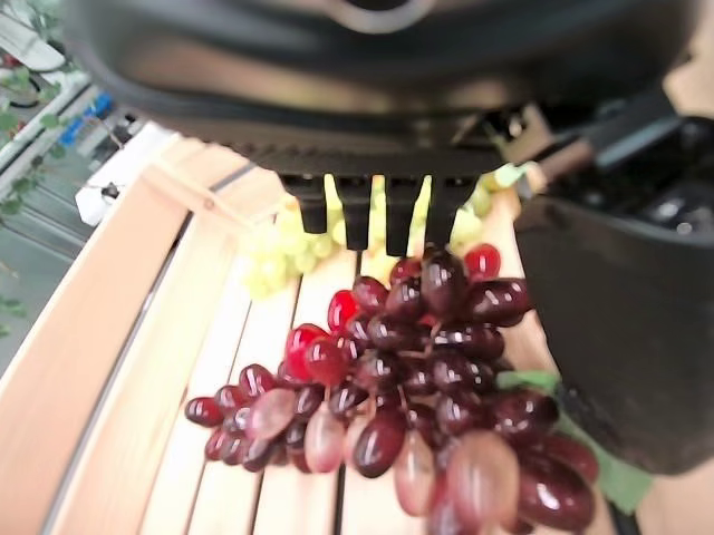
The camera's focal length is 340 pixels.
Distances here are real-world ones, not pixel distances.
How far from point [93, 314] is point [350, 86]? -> 33.9 cm
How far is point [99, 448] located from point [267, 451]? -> 15.9 cm
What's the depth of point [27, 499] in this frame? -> 21.9 cm
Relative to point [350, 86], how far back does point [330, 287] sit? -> 24.2 cm
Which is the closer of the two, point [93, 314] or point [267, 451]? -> Point [267, 451]
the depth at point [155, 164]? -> 35.7 cm
